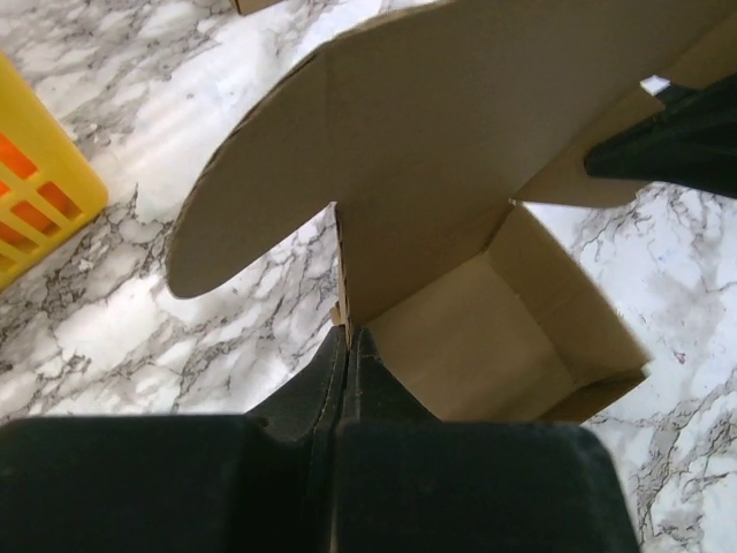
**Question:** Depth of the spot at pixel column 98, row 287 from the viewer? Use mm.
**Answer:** 265 mm

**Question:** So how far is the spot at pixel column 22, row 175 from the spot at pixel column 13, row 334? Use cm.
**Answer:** 10.4 cm

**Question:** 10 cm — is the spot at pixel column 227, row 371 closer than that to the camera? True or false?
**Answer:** false

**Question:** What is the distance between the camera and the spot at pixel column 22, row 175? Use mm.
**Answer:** 204 mm

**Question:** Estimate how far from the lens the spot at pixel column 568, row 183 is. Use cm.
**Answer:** 19.3 cm

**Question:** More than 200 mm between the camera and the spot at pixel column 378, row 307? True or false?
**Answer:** true

